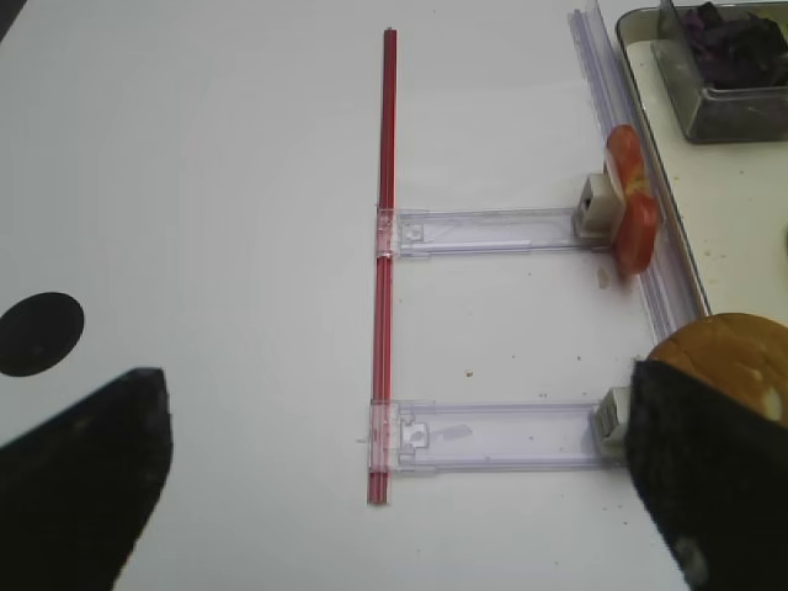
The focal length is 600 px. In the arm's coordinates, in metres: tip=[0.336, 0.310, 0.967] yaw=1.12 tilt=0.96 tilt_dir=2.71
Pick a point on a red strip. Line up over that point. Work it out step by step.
Red strip: pixel (383, 320)
Going straight down, the gripper lands at: (408, 564)
Offset right in the image ≈ -0.013 m
Offset up in the image ≈ 0.136 m
Image right, in the arm's axes = (cos(yaw), sin(yaw)) = (cos(1.12), sin(1.12)) = (0.436, 0.900)
Image up, in the arm's axes = (-sin(yaw), cos(yaw)) = (-0.900, 0.436)
Move = offset right * image right + offset up * image up = -0.013 * (0.436, 0.900) + 0.136 * (-0.900, 0.436) = (-0.128, 0.048) m
Target = tip + move = (0.336, 0.310) + (-0.128, 0.048) = (0.208, 0.358) m
Distance to move = sqrt((-0.128)^2 + 0.048^2) = 0.137 m
Lined up before moving (within 0.02 m)? 0.137 >= 0.02, so no
